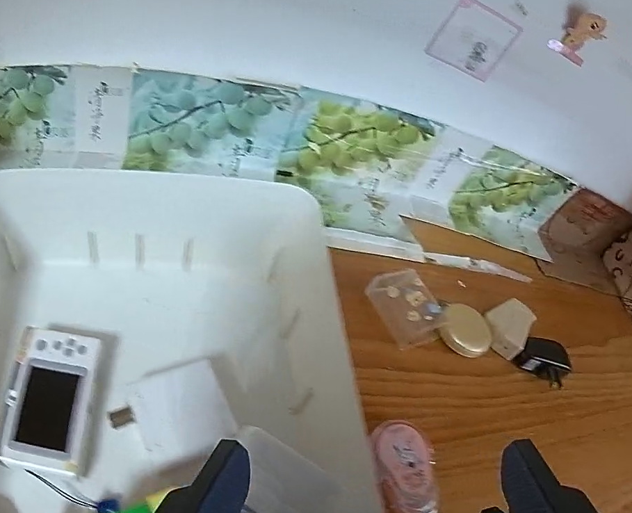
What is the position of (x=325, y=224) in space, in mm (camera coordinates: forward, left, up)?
(412, -9, 31)

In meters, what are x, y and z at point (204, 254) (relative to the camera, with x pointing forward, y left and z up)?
(0.323, 0.085, 0.003)

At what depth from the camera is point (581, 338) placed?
434 millimetres

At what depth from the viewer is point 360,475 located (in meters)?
0.181

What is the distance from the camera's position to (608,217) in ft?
1.737

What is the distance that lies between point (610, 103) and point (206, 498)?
0.526 metres

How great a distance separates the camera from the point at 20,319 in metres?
0.255

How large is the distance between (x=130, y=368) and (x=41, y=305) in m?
0.089

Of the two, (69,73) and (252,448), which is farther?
(69,73)

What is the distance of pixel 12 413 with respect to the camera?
0.191m

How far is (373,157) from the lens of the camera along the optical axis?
445 mm

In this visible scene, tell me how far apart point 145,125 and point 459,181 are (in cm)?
34.4

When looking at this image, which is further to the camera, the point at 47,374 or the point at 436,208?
the point at 436,208

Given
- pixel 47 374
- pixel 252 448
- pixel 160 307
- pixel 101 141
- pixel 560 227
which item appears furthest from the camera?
pixel 560 227

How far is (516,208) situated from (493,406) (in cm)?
28.8

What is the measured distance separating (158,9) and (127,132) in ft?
0.420

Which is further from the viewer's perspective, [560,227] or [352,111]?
[560,227]

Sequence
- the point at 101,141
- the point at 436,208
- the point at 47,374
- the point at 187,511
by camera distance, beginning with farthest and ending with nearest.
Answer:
1. the point at 436,208
2. the point at 101,141
3. the point at 47,374
4. the point at 187,511

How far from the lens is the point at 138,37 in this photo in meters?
0.313

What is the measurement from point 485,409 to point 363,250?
18.3 cm

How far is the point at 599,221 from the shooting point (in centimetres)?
53.7

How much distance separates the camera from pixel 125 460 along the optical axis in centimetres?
21.9

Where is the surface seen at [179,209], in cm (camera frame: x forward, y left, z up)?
(28.8, 9.5, 3.5)
